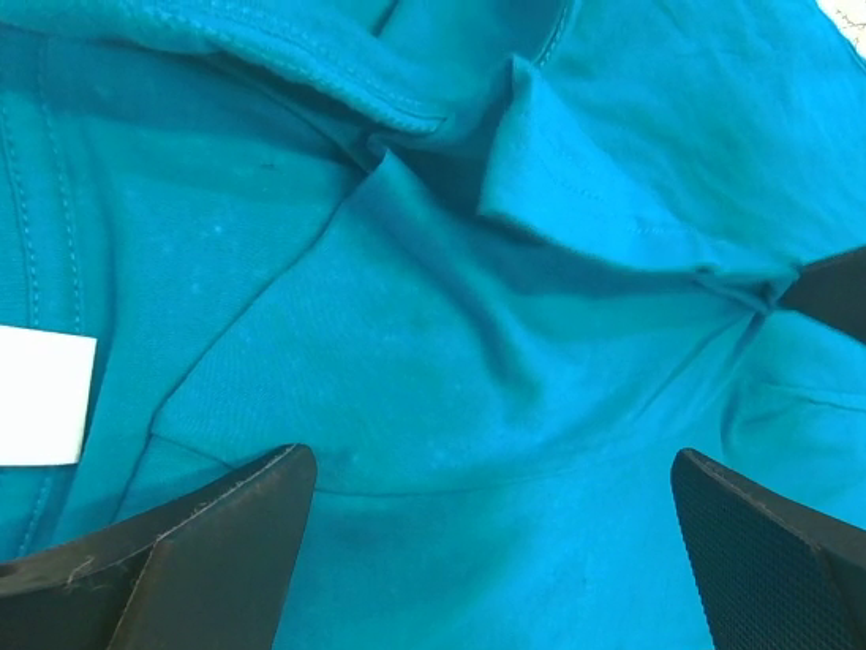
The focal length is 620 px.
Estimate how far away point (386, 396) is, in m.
0.17
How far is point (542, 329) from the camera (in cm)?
20.1
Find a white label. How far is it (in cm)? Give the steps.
Pixel: (48, 367)
Endpoints: (48, 332), (48, 464)
Size in pixels = 464 − 332 = 132 px
Real size ≈ 2.6 cm
Distance from the camera = focal length × real size / size in pixels = 620 × 2.6 / 132 = 12.2 cm
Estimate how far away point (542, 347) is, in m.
0.20
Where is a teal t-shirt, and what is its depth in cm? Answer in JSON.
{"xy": [471, 249], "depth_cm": 18.0}
